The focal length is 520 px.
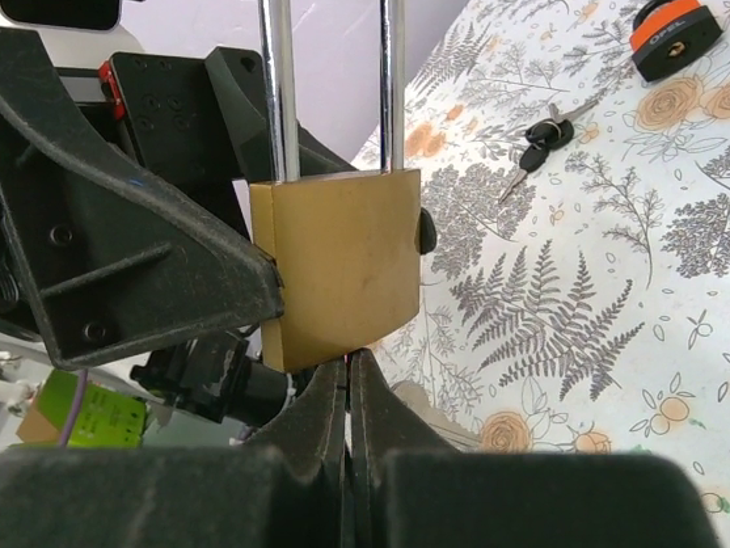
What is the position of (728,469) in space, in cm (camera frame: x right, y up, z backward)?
(15.4, -8.3, -21.5)

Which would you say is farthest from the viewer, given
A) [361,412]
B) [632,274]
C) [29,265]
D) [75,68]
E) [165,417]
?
[165,417]

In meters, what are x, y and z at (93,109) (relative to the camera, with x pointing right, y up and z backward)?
(-0.095, 0.057, -0.179)

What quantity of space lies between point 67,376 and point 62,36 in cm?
76.8

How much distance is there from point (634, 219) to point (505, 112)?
0.195 metres

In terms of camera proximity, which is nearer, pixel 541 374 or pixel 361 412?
pixel 361 412

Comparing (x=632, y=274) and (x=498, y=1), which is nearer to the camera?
(x=632, y=274)

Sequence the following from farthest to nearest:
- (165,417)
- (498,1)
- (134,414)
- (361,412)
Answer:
(134,414) > (165,417) > (498,1) > (361,412)

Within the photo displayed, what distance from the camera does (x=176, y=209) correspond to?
123mm

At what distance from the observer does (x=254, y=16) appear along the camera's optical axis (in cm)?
62.4

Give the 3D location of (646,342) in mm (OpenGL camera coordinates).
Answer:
(147, -36, -268)

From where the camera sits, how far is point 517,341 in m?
0.334

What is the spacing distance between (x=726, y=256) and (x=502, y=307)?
13.6 centimetres

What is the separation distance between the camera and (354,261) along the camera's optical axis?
0.129m

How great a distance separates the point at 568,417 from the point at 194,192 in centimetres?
22.6

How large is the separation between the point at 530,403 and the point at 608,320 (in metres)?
0.066

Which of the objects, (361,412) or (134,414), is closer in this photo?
(361,412)

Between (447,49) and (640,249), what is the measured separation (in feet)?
1.362

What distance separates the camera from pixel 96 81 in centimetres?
18.4

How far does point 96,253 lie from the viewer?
5.91 inches

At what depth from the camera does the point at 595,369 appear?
0.929ft

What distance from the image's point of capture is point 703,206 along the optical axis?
11.02 inches

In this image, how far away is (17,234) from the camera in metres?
0.143
